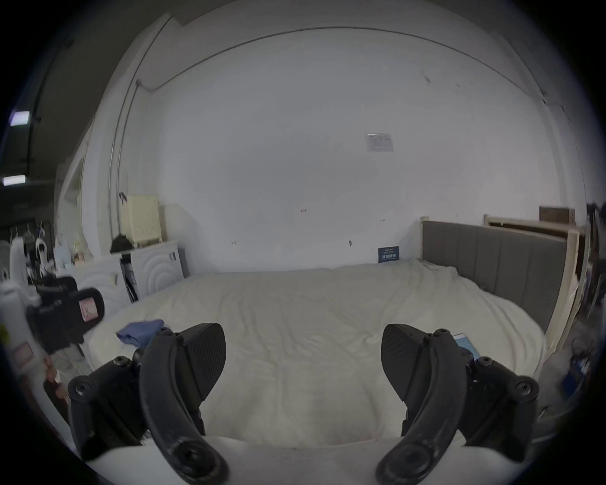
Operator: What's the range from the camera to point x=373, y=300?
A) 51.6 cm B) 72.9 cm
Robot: B) 72.9 cm
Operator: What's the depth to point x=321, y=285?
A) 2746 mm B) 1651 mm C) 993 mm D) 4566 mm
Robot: C) 993 mm
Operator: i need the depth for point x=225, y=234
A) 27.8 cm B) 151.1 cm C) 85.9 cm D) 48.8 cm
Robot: B) 151.1 cm
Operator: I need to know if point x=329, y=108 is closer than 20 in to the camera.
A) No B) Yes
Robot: A) No
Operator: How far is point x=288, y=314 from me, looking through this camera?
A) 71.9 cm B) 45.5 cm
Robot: A) 71.9 cm
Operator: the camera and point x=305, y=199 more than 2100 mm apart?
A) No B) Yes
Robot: A) No
